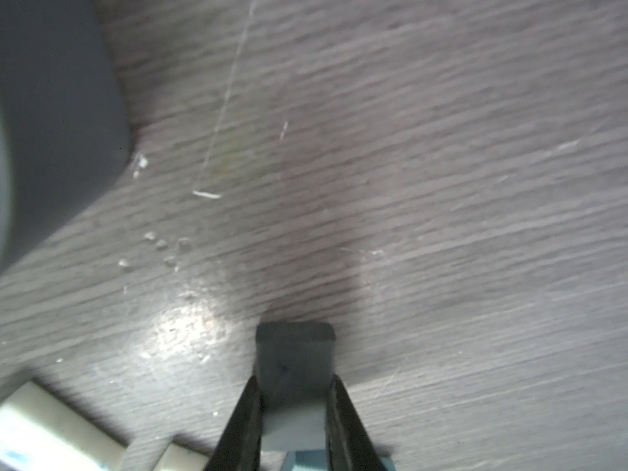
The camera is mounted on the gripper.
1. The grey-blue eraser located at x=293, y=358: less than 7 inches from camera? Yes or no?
Yes.
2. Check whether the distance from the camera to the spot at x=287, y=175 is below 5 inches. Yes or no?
Yes.
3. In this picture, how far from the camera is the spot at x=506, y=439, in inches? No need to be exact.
Around 5 inches.
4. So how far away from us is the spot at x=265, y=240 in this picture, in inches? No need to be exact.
Around 3 inches.
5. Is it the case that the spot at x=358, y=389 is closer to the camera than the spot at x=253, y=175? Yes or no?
No.
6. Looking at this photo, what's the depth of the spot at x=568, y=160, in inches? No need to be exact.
Around 3 inches.
